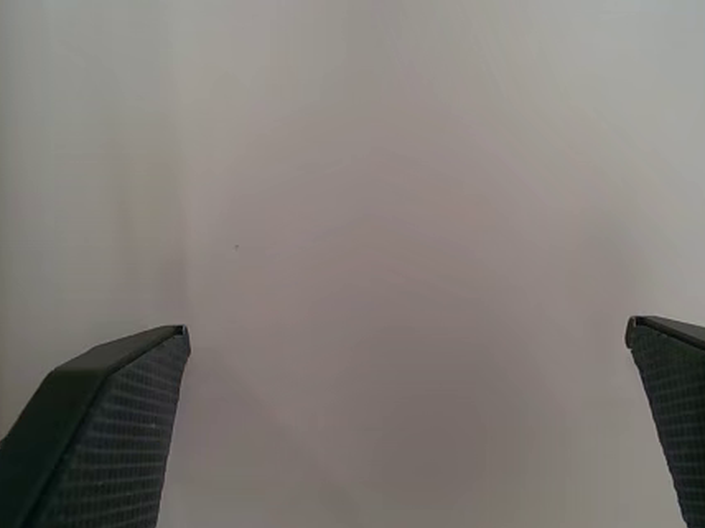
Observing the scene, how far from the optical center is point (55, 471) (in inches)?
2.38

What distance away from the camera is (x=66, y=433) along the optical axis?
0.064m

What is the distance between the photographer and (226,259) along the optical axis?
0.107 metres

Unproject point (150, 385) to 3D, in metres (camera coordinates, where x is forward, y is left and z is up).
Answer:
(0.085, 0.026, -0.016)

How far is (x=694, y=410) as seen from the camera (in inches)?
3.19

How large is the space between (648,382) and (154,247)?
0.080m

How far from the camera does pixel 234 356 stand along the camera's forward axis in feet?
0.342

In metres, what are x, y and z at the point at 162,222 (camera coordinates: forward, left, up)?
(0.106, 0.031, 0.007)

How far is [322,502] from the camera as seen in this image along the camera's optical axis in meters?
0.097

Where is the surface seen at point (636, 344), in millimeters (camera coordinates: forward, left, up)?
(101, -45, -13)

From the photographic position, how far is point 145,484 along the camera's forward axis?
0.081 m

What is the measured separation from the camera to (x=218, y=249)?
0.351ft

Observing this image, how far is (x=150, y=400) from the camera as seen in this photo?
0.278ft
